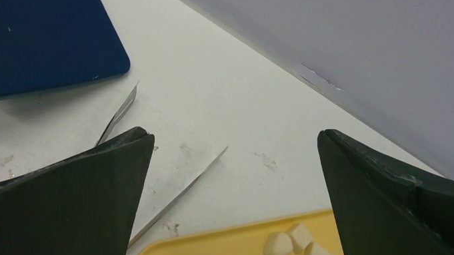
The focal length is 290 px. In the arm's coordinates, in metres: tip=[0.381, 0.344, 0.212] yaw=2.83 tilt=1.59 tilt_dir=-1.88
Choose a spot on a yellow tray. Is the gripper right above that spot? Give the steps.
Yellow tray: at (235, 242)
Where the gripper would land: (152, 237)
Offset right in the image ≈ 0.091 m
Offset up in the image ≈ 0.005 m
Image right, in the arm's axes = (cos(yaw), sin(yaw)) = (cos(2.83), sin(2.83)) = (-0.952, 0.307)
Image up, in the arm's axes = (-sin(yaw), cos(yaw)) = (-0.307, -0.952)
Move = offset right * image right + offset up * image up = 0.091 * (-0.952, 0.307) + 0.005 * (-0.307, -0.952) = (-0.088, 0.023) m
Target = tip + move = (0.381, 0.344) + (-0.088, 0.023) = (0.293, 0.367) m
Distance to move = sqrt((-0.088)^2 + 0.023^2) = 0.091 m
Lined up (within 0.02 m)? 0.091 >= 0.02, so no
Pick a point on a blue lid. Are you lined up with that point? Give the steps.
Blue lid: at (41, 44)
Where the gripper would land: (152, 237)
Offset right in the image ≈ -0.159 m
Offset up in the image ≈ 0.157 m
Image right, in the arm's axes = (cos(yaw), sin(yaw)) = (cos(2.83), sin(2.83)) = (-0.952, 0.307)
Image up, in the arm's axes = (-sin(yaw), cos(yaw)) = (-0.307, -0.952)
Move = offset right * image right + offset up * image up = -0.159 * (-0.952, 0.307) + 0.157 * (-0.307, -0.952) = (0.103, -0.198) m
Target = tip + move = (0.381, 0.344) + (0.103, -0.198) = (0.484, 0.146) m
Distance to move = sqrt(0.103^2 + (-0.198)^2) = 0.223 m
Lined up (within 0.02 m)? 0.223 >= 0.02, so no
